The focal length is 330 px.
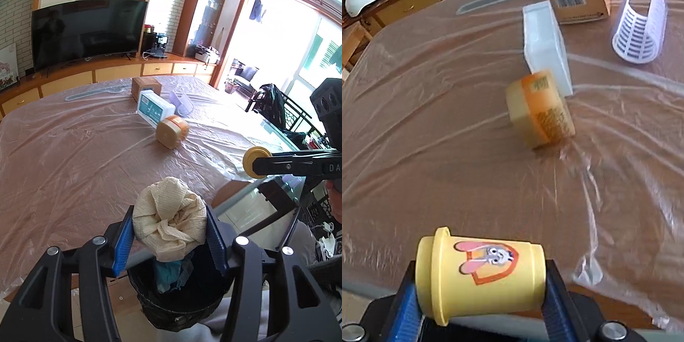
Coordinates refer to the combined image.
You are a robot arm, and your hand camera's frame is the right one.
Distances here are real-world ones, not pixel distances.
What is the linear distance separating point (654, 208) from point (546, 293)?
11.5 cm

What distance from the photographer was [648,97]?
228 millimetres

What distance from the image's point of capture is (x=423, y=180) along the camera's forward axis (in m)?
0.28

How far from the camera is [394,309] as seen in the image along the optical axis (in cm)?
8.2

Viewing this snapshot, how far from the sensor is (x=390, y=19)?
174.2 cm

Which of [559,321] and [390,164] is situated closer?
[559,321]

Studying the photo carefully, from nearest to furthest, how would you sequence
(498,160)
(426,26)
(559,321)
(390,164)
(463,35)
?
(559,321) < (498,160) < (390,164) < (463,35) < (426,26)

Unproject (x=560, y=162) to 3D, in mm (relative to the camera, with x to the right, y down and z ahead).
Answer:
(34, -6, 230)

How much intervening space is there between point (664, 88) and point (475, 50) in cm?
21.7

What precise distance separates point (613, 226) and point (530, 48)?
139mm

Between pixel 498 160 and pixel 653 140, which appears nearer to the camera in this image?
pixel 653 140

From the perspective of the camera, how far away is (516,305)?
0.10 m

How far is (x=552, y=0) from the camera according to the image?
0.968 ft

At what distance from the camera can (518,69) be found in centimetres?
30.4

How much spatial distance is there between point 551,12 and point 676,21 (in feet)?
0.40

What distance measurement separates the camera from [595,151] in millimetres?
223

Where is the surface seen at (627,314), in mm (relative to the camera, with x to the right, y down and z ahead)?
(65, 77, 159)

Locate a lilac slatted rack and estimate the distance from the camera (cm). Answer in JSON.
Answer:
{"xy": [639, 32], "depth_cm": 23.6}
